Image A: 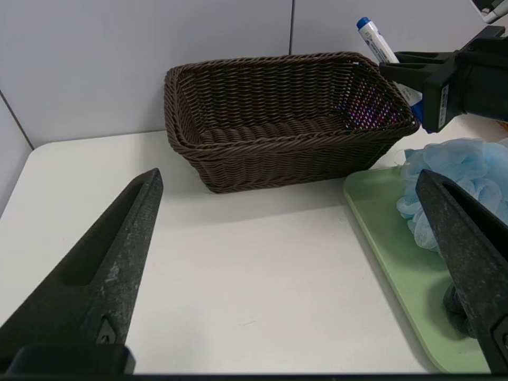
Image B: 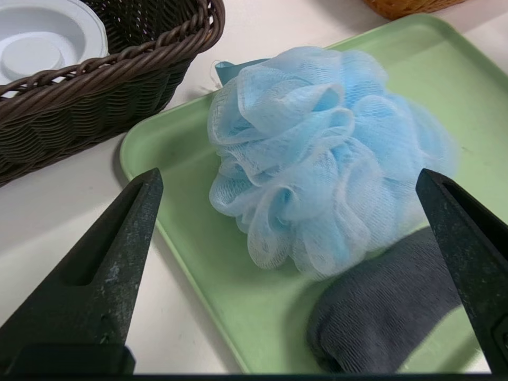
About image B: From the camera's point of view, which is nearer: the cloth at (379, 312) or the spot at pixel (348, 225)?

The spot at pixel (348, 225).

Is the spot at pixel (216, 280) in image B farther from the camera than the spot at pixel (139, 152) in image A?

No.

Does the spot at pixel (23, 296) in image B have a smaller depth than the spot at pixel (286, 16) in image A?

Yes.

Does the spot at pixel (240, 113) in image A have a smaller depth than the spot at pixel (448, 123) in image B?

No.

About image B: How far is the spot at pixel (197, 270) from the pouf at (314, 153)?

About 11.6 cm.

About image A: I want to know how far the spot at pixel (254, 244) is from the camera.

About 39.0 cm.

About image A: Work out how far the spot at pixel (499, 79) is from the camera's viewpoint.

About 27.5 cm.

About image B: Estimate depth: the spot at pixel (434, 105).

About 32.6 cm.

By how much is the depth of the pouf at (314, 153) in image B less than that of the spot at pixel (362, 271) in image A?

20.3 cm.

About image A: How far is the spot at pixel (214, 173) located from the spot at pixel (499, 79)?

About 28.5 cm.

